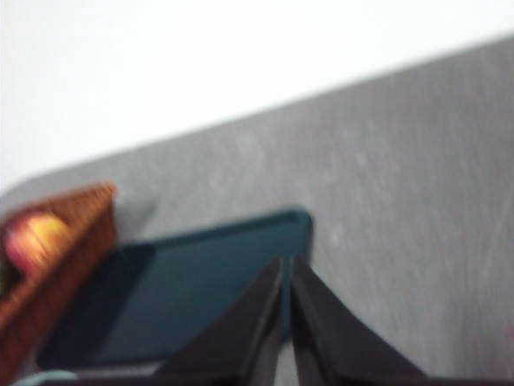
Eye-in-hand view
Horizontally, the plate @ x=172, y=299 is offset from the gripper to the left.
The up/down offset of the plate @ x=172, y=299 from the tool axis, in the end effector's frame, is 17.5 centimeters down.
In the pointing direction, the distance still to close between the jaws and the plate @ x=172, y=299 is 20.4 centimeters.
